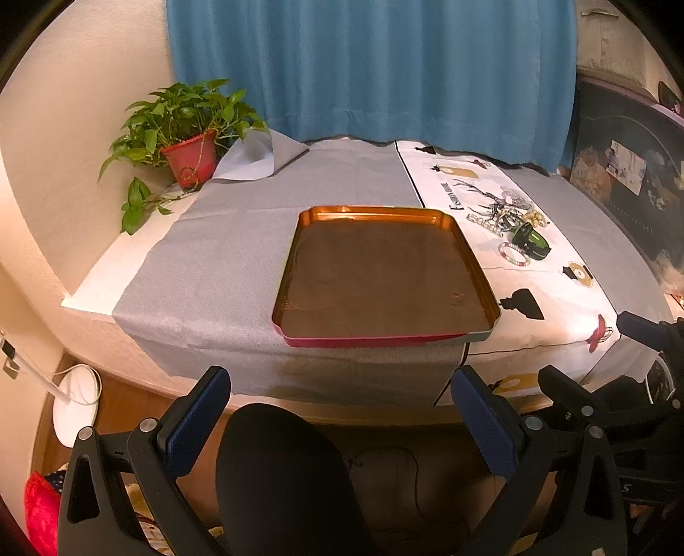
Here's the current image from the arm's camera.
Prompt: Compared to the point at x=241, y=441, how much farther from the lens is the point at x=256, y=241?
Response: 0.191 metres farther.

Prompt: Compared to the point at x=498, y=229, how much farther from the lens is the point at x=411, y=95?
Response: 0.201 metres farther.

Prompt: Compared to the point at x=335, y=355, how much farther from the lens is the point at x=119, y=269?
Response: 0.106 metres farther.

